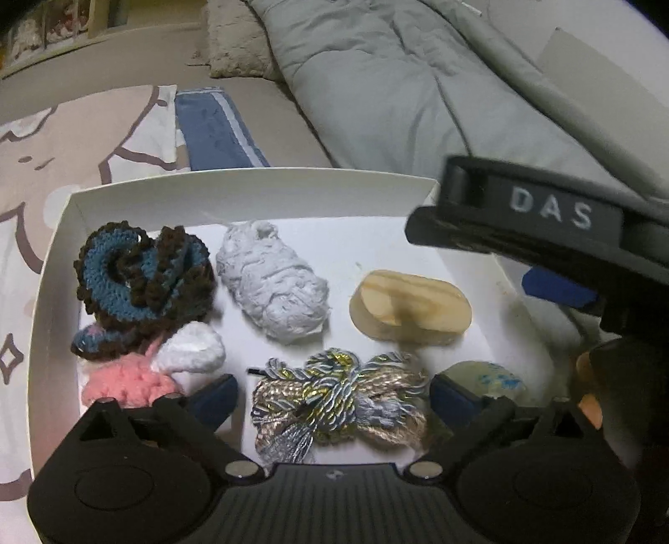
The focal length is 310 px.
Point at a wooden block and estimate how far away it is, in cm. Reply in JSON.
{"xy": [396, 306], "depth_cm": 20.0}
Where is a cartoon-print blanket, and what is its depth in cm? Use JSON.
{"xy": [119, 134], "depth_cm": 24.4}
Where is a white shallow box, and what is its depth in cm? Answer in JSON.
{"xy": [342, 219], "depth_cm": 26.5}
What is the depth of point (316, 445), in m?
0.160
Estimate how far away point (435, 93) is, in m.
0.300
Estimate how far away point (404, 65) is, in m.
0.342
